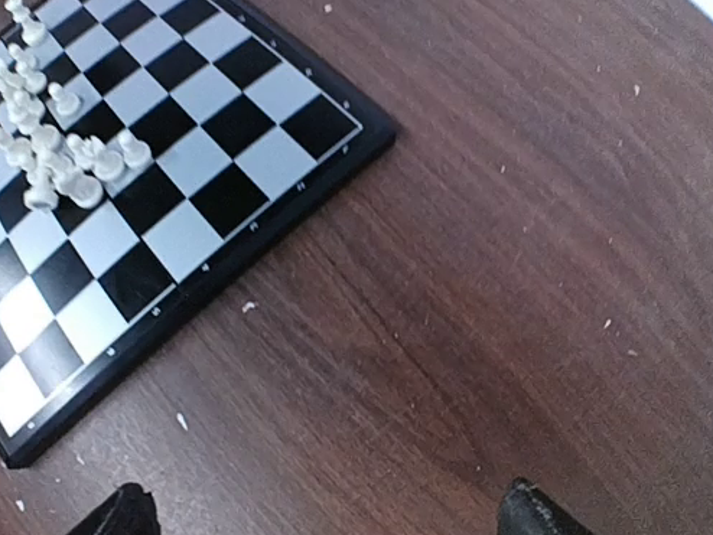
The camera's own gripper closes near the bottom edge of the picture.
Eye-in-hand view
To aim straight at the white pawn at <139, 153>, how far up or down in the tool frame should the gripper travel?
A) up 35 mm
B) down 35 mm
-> A)
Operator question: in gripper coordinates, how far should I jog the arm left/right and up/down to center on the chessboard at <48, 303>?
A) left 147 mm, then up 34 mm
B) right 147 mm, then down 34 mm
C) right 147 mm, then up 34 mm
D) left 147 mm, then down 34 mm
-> D)
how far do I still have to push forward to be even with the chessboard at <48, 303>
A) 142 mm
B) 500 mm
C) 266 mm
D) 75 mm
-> A)
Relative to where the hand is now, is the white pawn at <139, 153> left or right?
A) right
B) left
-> B)
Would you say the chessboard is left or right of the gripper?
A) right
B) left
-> B)
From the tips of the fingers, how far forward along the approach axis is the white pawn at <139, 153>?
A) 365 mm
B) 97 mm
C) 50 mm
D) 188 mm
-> D)
